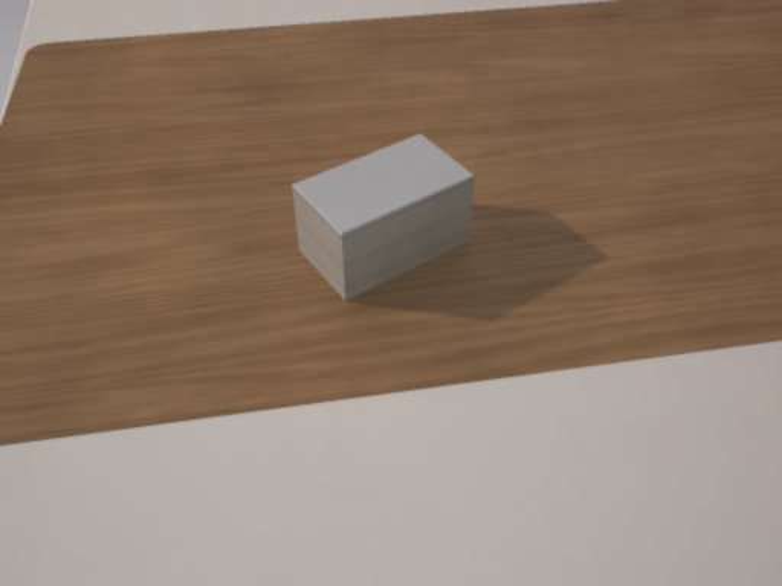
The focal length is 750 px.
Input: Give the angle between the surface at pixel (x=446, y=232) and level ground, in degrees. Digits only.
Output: 90
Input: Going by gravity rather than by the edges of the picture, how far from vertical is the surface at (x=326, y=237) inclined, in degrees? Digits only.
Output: 0
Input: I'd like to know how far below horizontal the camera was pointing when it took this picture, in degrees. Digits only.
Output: 46
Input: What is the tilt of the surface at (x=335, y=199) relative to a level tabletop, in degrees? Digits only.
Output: 0
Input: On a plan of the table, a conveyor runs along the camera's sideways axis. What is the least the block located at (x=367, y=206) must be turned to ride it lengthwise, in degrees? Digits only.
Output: 35
